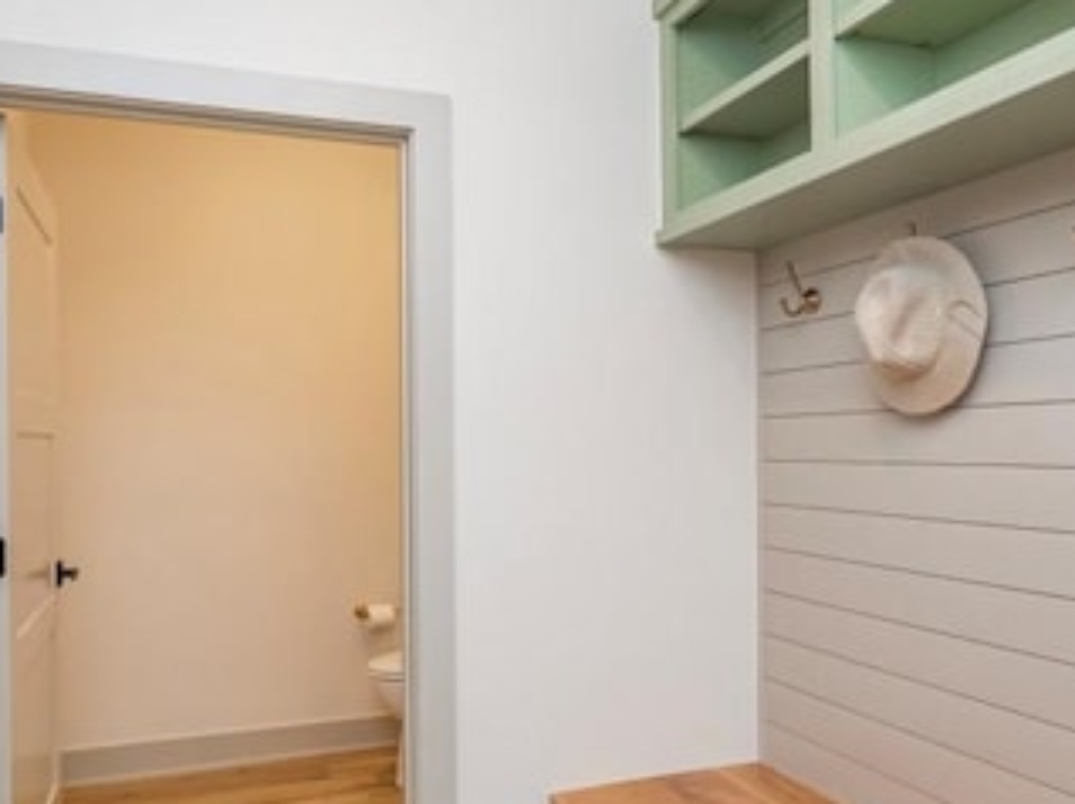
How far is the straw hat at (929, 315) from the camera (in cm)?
171.5
